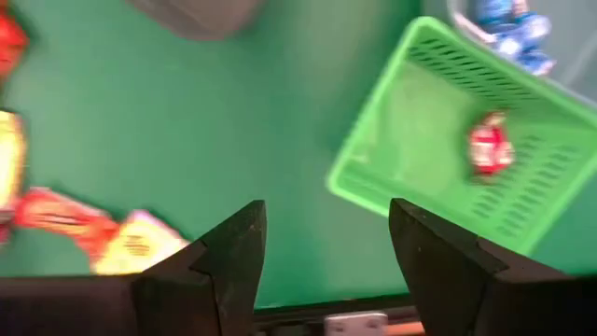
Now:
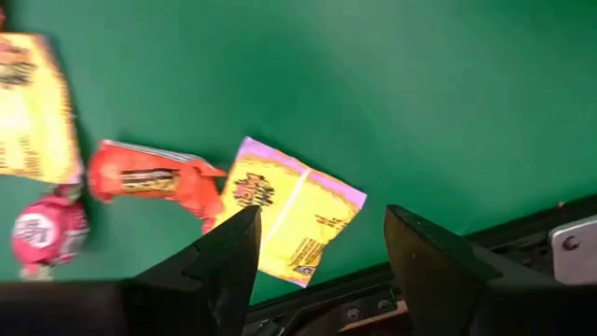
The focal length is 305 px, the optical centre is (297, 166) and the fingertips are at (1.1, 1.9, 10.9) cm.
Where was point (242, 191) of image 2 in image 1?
[126, 244]
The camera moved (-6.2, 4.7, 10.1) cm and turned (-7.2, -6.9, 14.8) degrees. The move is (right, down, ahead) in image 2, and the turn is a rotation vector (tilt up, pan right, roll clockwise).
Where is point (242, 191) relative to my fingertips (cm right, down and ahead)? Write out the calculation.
Same point in image 1: (126, 244)
Lens distortion: small
Without the rotation = (126, 244) rotated by (7.2, 6.9, -14.8) degrees = (194, 235)
Parallax in x = 194 - 242 = -48 px
Pixels from centre = 194 - 297 = -103 px
Depth = (focal length * move right - pixels from centre * move ahead) / parallax = (305 * (-6.2) - (-103) * 10.1) / (-48) = (-1891 - (-1040.3)) / (-48) = -850.7 / (-48) = 17.7 cm
Right of the camera = (x - centre x) * depth / focal length = (242 - 297) * 17.7 / 305 = -3.2 cm
Down from the camera = (y - centre y) * depth / focal length = (191 - 166) * 17.7 / 305 = 1.5 cm
From the fingertips = (right, down, depth) - fingertips = (-3.2, 1.5, 17.7) - (1.1, 1.9, 10.9) = (-4.3, -0.4, 6.8) cm
Between the fingers? no
